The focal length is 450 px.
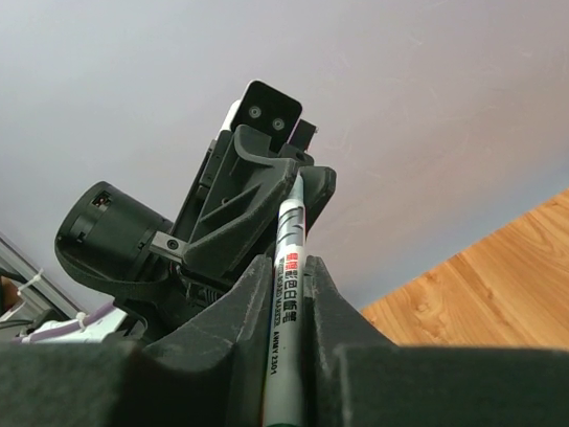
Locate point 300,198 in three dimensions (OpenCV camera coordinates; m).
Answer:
(0.007, -0.006, 0.177)

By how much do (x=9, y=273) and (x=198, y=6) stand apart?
0.460 m

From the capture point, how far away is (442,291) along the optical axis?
673 millimetres

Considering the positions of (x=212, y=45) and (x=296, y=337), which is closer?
(x=296, y=337)

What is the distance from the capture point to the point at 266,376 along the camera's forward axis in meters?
0.101

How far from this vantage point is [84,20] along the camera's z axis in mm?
563

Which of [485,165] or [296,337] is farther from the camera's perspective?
[485,165]

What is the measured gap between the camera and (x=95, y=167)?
64.2 cm

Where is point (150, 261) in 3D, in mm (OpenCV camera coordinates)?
(-86, 30, 293)

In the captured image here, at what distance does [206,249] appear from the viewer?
209 millimetres

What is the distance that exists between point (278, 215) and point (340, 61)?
1.601ft

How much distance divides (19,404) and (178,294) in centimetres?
27.9

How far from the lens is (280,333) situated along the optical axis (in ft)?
0.358

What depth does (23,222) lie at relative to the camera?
2.179 feet

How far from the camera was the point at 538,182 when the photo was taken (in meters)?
0.736

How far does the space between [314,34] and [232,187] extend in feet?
1.386

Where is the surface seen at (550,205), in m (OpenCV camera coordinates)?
(0.422, -0.012, 0.685)

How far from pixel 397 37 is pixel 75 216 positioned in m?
0.503

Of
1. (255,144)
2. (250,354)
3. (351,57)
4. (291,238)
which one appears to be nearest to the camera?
(250,354)

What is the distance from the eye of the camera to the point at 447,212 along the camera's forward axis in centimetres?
74.1

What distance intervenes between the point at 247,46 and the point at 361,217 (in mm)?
315

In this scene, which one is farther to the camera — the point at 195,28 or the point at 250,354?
the point at 195,28

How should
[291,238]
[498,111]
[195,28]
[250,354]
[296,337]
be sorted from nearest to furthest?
[250,354] < [296,337] < [291,238] < [195,28] < [498,111]
